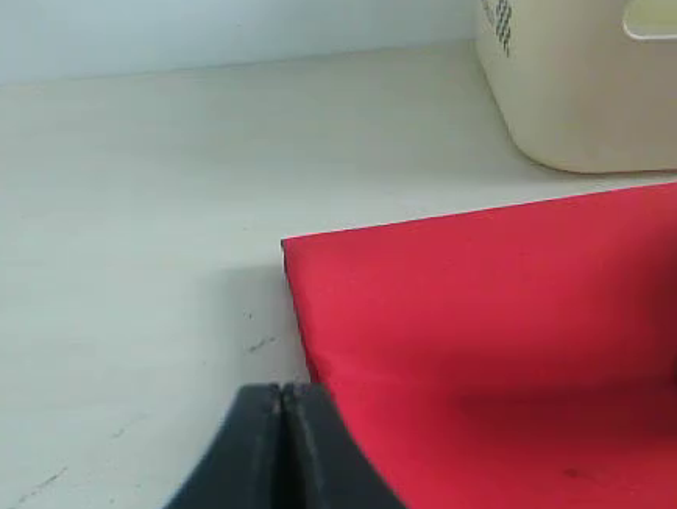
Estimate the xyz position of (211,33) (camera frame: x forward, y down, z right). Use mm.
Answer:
(646, -189, -108)

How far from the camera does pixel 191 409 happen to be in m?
0.35

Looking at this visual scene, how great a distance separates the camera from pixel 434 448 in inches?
12.64

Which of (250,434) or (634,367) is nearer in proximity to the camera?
(250,434)

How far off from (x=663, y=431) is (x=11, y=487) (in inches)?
10.61

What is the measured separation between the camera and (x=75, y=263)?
1.459ft

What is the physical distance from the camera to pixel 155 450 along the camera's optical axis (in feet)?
1.09

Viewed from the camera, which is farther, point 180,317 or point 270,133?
point 270,133

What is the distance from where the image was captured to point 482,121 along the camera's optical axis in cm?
55.9

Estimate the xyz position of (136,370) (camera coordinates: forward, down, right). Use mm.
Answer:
(371, 57, -99)

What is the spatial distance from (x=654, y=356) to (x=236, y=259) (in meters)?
0.22

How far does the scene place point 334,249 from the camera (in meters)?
0.41

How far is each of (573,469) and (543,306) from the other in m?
0.08

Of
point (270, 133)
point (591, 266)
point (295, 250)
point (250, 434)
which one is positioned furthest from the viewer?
point (270, 133)

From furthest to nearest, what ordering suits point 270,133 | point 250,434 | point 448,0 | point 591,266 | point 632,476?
point 448,0, point 270,133, point 591,266, point 632,476, point 250,434

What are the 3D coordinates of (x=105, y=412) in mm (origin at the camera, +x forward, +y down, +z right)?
(351, 73, -108)

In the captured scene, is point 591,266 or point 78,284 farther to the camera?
point 78,284

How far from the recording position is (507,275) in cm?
38.0

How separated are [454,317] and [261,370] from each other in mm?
95

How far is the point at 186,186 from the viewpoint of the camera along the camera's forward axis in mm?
507

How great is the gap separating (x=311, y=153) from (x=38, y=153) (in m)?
0.20

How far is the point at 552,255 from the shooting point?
38.5 cm

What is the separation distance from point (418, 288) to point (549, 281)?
0.200 feet
